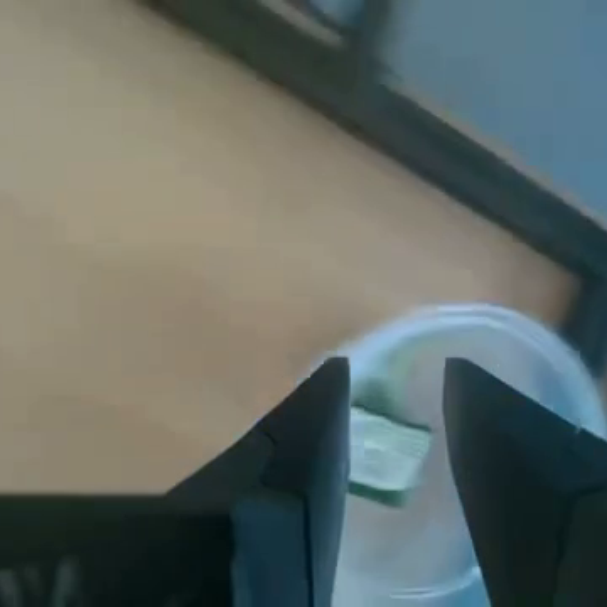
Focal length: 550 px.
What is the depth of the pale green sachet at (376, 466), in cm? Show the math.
True size ≈ 3.5 cm
Edges: (366, 496), (393, 420)
Size in pixels = sqrt((393 - 366)^2 + (496 - 420)^2) = 81 px
Distance = focal length * true size / size in pixels = 550 * 3.5 / 81 = 23.8 cm
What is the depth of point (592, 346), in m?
0.261
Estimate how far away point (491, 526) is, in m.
0.077
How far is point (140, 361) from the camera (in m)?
0.218
